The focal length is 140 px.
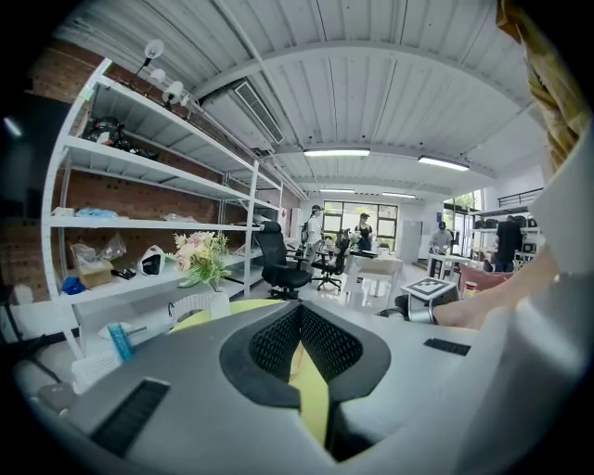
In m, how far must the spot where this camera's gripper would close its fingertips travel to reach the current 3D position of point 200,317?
0.529

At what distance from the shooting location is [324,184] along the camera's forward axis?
493.3 centimetres

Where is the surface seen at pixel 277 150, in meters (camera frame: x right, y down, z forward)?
(-0.498, -2.039, 3.031)

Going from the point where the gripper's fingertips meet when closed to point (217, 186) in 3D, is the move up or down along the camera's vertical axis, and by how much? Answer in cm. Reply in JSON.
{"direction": "up", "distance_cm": 59.0}

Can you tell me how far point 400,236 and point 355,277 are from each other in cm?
521.0

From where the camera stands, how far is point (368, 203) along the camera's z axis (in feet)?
17.603

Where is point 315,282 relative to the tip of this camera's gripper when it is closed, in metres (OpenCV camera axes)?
(0.352, 0.927, 2.742)

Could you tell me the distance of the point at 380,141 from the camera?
234.4 cm

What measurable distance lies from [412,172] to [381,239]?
2.995m

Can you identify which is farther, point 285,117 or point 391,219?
point 391,219

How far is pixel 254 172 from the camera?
1.966m

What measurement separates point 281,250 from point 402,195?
16.768 feet

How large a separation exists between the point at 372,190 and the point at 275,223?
461.3 centimetres

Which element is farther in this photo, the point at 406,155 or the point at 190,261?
the point at 406,155

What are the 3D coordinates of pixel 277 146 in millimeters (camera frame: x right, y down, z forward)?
(-479, -2162, 3016)

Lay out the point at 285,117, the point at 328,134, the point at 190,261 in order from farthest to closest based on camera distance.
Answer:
the point at 328,134
the point at 285,117
the point at 190,261

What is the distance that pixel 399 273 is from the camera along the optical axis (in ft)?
4.863

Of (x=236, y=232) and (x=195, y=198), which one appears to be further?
(x=236, y=232)

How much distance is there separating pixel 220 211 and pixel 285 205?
3196mm

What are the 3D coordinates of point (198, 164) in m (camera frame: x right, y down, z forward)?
(-1.424, -1.021, 1.630)

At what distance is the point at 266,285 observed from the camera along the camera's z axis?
2457 millimetres

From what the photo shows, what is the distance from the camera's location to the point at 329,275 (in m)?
2.738

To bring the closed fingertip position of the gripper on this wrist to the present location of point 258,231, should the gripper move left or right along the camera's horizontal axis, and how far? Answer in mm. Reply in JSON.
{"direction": "left", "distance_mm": 546}

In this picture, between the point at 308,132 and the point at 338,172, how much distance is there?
2169 millimetres

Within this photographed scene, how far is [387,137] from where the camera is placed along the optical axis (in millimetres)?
2177

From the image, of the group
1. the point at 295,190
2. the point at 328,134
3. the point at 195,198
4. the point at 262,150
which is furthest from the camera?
the point at 295,190

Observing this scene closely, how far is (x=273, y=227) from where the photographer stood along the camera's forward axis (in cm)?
198.9
